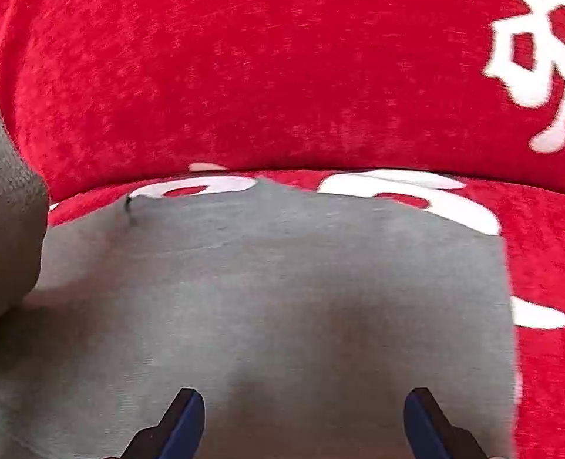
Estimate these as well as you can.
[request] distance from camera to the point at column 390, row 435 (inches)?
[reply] 5.0
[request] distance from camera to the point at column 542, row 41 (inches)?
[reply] 7.1
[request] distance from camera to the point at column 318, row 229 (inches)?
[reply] 9.6
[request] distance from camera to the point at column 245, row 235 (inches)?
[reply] 9.9
